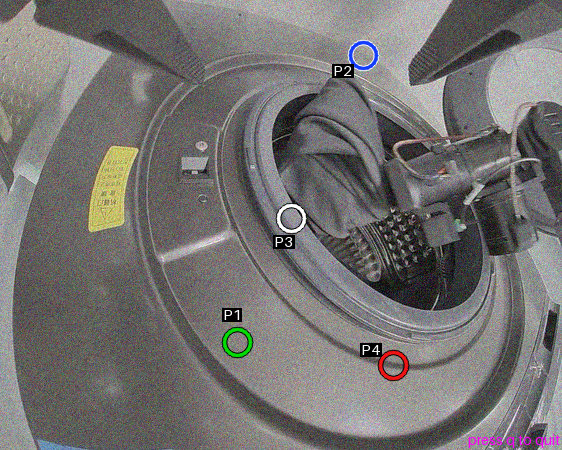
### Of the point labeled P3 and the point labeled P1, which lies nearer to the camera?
The point labeled P1

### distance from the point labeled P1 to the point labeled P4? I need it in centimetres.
9.2cm

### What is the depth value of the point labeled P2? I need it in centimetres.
46.8cm

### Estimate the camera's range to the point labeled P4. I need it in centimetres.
11.1cm

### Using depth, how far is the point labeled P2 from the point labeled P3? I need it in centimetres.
61.1cm

